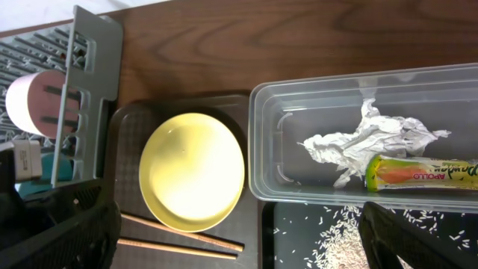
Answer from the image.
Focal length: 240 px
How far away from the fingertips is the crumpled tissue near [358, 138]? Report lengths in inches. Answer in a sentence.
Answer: The gap between the jaw tips and the crumpled tissue near [358, 138] is about 11 in.
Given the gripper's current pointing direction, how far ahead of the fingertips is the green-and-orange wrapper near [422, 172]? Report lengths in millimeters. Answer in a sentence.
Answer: Ignoring sideways offset, the green-and-orange wrapper near [422, 172] is ahead of the fingertips along the gripper's axis by 165 mm.
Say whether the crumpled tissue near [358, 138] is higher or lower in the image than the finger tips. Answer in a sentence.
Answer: In the image, the crumpled tissue near [358, 138] appears higher than the finger tips.
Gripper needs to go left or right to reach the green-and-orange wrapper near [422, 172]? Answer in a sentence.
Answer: To reach the green-and-orange wrapper near [422, 172], the hand has to go right.
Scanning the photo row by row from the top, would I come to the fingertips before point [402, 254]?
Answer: Yes.
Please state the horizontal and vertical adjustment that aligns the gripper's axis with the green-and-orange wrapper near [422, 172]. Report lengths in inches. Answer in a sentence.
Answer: To center the green-and-orange wrapper near [422, 172] on the tool axis, the gripper moves 8 in to the right and 3 in down.
